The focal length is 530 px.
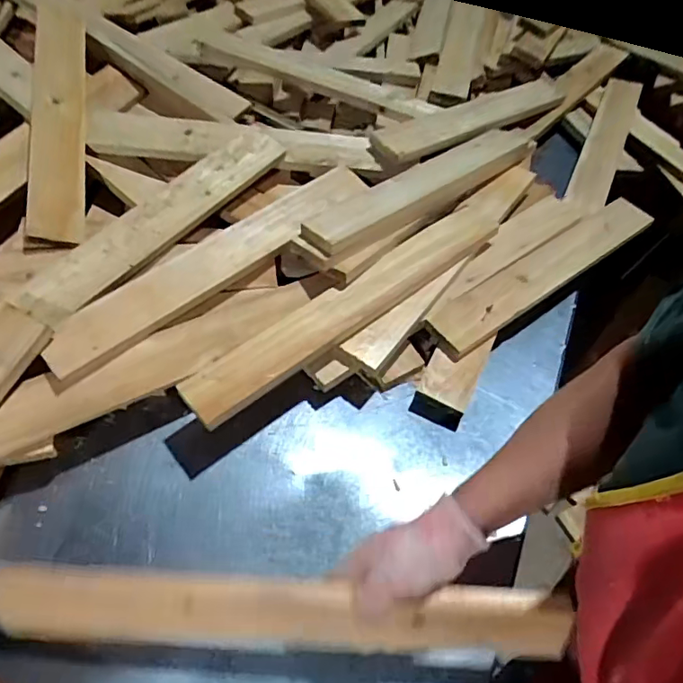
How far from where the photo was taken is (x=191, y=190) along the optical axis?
766 mm

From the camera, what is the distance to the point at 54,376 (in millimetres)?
620

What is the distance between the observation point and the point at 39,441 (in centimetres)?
60.5

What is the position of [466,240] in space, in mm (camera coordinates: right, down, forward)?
(189, -152, 800)

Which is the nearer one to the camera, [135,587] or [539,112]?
[135,587]

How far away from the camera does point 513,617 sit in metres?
0.463

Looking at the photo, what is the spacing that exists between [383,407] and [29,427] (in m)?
0.427

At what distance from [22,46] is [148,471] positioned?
0.853 m

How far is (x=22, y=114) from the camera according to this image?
808mm

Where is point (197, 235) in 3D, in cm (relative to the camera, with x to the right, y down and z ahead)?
(-20.7, -15.2, 76.1)

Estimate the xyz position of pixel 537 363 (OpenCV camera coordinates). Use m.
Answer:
(0.286, 0.032, 0.774)

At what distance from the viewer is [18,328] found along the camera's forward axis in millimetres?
607

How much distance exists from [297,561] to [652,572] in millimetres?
409

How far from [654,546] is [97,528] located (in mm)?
569

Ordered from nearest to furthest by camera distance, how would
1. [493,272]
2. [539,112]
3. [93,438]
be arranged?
[93,438], [493,272], [539,112]

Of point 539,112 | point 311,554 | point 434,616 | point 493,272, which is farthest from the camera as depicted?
point 539,112

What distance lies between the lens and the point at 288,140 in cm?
87.1

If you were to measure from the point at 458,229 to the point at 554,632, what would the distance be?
1.807 feet

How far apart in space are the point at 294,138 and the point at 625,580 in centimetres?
78.7

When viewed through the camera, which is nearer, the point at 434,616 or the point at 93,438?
the point at 434,616

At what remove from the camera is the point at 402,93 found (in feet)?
3.633

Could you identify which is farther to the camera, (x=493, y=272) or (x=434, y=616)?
(x=493, y=272)

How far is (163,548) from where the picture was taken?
0.602 metres
